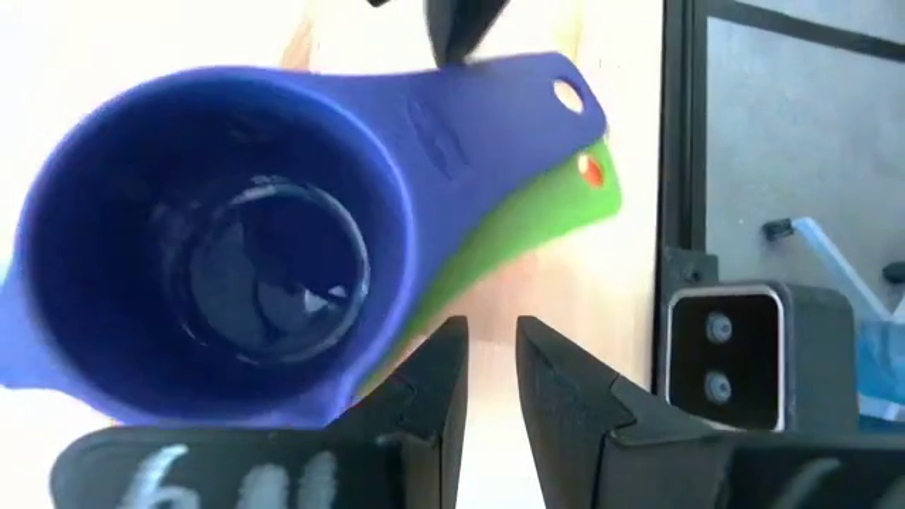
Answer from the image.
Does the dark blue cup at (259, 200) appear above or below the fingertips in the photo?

Above

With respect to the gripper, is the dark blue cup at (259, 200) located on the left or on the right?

left

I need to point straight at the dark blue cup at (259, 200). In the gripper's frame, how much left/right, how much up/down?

Left: 66mm, then up: 27mm

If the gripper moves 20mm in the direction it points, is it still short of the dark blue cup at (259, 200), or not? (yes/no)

Yes

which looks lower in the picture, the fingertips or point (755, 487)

Point (755, 487)

